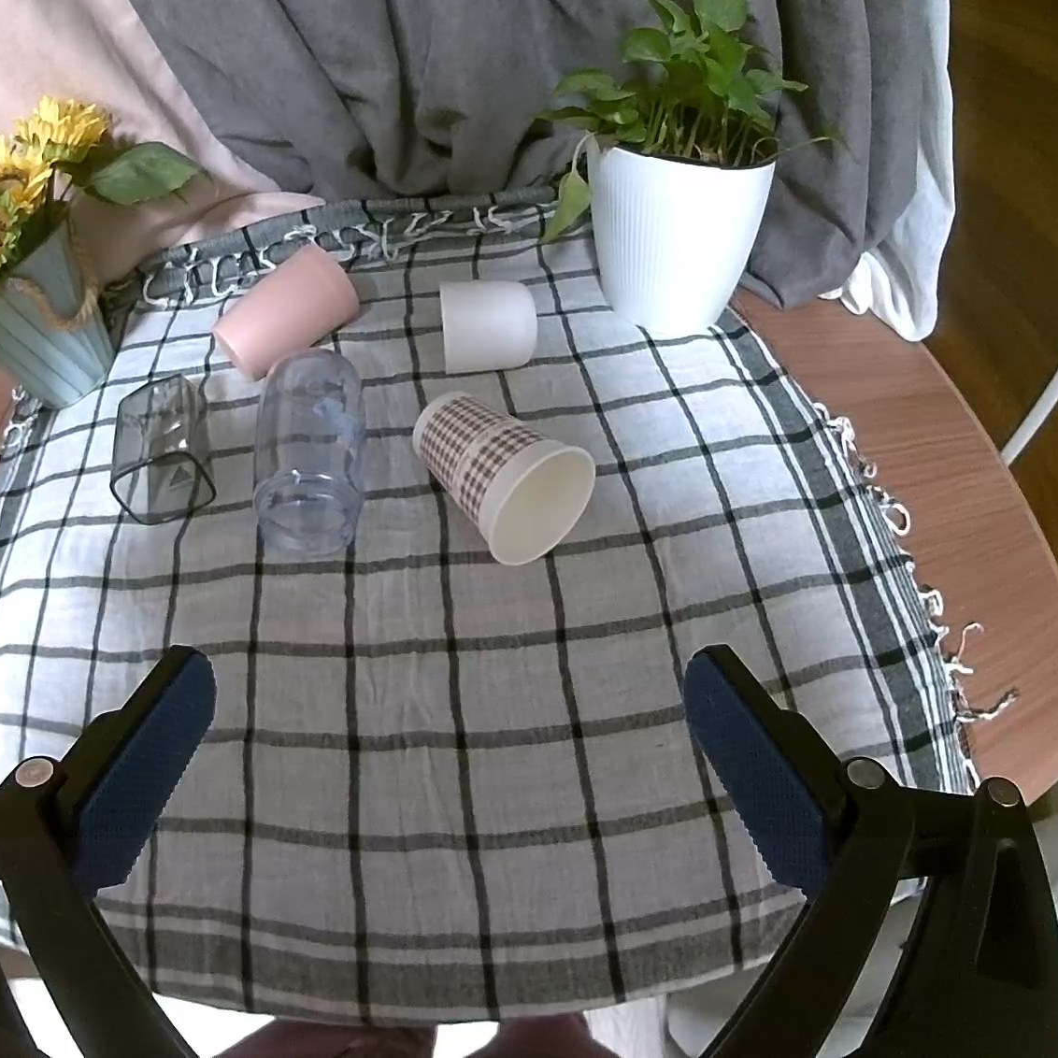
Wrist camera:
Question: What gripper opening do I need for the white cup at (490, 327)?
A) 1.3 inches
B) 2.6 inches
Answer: B

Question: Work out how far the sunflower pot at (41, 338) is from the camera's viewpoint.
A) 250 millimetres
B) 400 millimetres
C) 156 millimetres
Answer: B

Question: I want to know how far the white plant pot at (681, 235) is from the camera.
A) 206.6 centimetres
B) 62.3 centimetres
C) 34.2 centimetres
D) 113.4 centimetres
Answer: C

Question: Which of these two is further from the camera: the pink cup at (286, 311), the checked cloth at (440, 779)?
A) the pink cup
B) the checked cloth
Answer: A

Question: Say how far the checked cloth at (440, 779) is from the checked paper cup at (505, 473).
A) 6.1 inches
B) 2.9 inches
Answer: A

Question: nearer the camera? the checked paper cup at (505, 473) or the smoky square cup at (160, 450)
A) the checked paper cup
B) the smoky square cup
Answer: A

